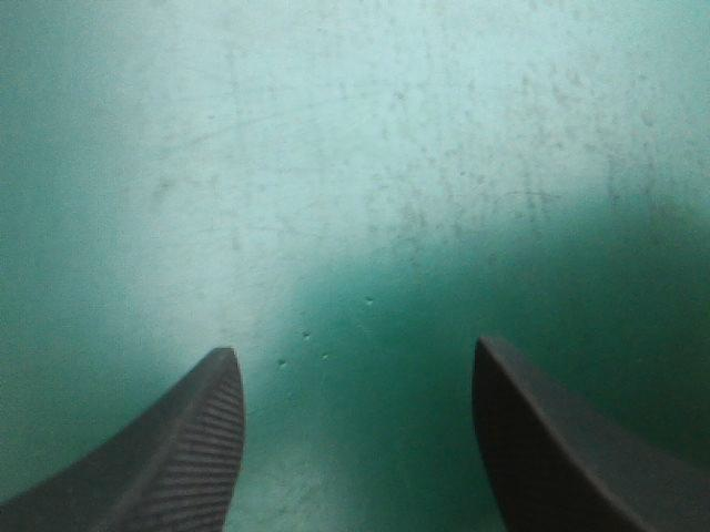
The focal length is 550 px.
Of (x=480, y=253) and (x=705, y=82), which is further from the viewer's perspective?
(x=705, y=82)

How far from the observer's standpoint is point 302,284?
228 millimetres

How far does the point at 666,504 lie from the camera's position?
0.198 ft

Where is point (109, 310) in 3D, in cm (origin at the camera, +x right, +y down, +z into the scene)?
(-8.9, 2.7, 20.3)

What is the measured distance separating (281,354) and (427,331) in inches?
2.57

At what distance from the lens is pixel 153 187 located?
0.219 metres

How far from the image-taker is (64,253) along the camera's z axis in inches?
7.99

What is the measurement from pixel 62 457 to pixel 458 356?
0.156 meters

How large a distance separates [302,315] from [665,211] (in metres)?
0.208

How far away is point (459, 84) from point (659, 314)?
0.507ft

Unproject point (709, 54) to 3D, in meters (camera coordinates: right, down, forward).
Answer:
(0.222, -0.114, 0.344)

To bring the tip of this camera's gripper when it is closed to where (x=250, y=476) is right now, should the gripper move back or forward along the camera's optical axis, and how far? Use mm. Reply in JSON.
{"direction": "forward", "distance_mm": 83}

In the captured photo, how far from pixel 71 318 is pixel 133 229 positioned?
0.039 meters

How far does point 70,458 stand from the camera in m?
0.187

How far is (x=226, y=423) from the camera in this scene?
0.344 feet

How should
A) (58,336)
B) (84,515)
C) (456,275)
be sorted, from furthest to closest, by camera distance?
(456,275) > (58,336) > (84,515)

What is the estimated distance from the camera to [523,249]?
0.874 ft

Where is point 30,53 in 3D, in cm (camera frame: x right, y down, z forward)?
(-12.6, -7.3, 21.8)

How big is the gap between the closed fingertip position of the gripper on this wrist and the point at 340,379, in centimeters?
10.6

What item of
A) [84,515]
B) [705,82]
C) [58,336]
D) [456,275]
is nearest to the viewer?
[84,515]

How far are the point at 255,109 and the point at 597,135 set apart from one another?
0.604 feet

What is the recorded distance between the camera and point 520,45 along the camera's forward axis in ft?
0.977

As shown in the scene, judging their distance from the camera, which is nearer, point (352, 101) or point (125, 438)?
point (125, 438)

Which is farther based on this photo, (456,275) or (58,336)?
(456,275)

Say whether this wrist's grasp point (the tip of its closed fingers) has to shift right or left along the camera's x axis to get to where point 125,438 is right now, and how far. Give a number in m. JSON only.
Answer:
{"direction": "left", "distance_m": 0.035}

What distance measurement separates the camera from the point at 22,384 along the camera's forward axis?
7.42 inches

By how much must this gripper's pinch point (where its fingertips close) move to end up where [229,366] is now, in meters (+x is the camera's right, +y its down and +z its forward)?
(-0.025, -0.007, -0.013)
